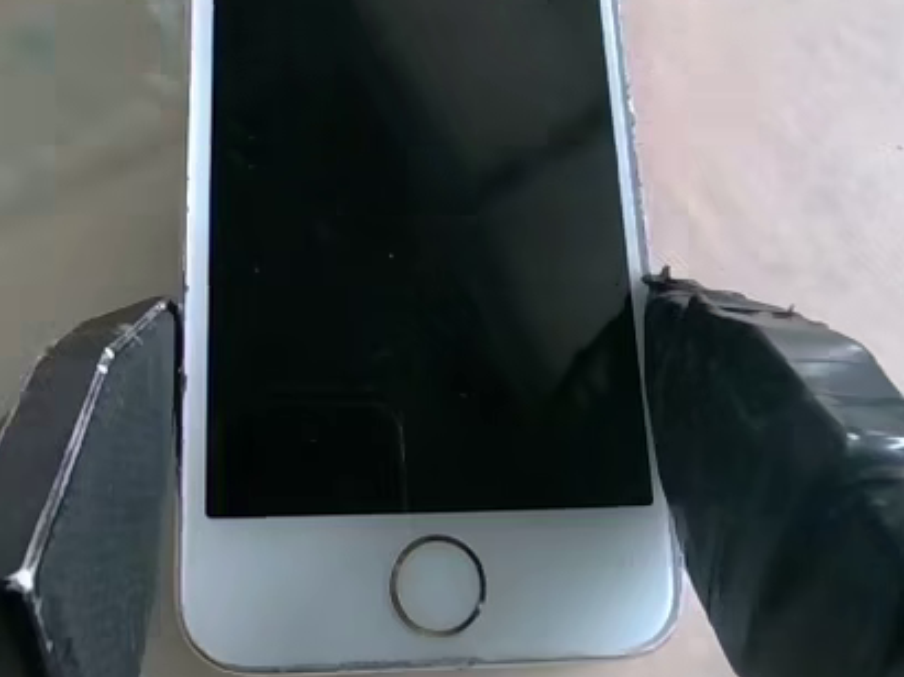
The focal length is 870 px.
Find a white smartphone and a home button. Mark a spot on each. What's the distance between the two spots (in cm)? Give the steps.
White smartphone: pixel (421, 482), depth ~ 9.6 cm
Home button: pixel (436, 574), depth ~ 9.4 cm
Difference in the image plane ~ 1.0 cm
Depth difference = 9.6 - 9.4 = 0.2 cm
Straight-line distance = sqrt(difference in the image plane**2 + depth difference**2) = sqrt(1.0**2 + 0.2**2) = 1.0 cm
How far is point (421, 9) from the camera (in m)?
0.111
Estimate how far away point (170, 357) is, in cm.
9.7
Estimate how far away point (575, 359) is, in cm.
9.9
